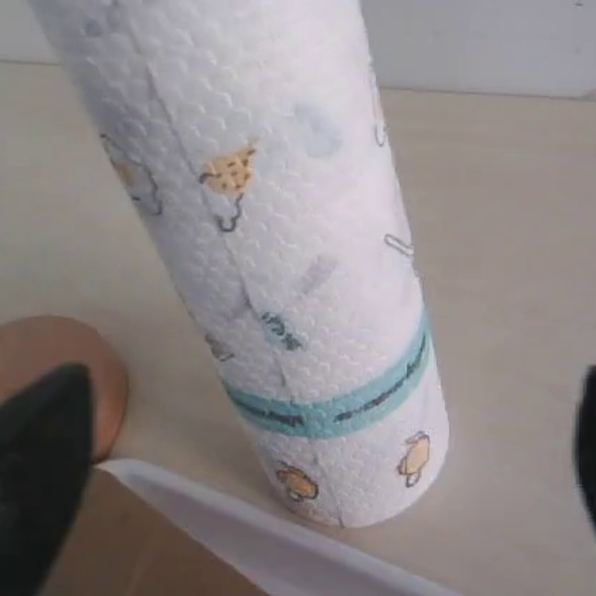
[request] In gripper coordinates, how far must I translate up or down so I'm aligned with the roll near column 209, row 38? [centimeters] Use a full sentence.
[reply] The up/down move of the end effector in its own frame that lines it up with the roll near column 209, row 38 is 5.8 centimeters up.
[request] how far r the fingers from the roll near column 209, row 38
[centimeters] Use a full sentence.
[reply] Distance from the claw tips to the roll near column 209, row 38 is estimated at 8.5 centimeters.
